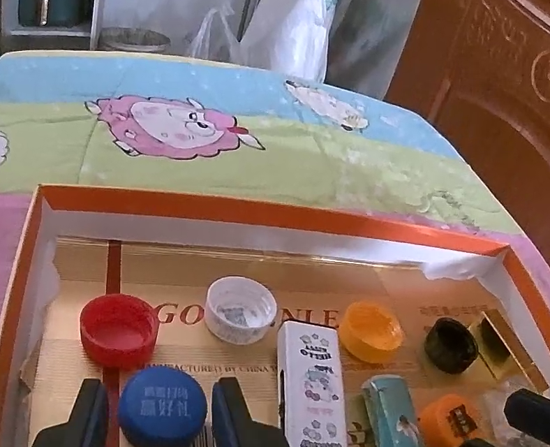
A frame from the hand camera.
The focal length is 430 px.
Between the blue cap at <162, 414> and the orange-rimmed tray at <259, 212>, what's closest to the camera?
the blue cap
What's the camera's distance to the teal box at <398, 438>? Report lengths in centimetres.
about 14.9 cm
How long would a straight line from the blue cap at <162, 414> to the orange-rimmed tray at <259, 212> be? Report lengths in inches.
about 4.4 in
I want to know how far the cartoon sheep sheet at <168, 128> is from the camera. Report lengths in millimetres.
about 312 mm
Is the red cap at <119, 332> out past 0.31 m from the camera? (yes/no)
no
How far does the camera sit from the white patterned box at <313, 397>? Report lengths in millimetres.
about 149 mm
